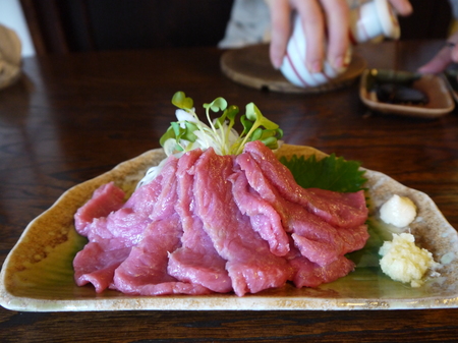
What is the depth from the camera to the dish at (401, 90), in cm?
38.8
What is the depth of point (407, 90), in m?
0.38
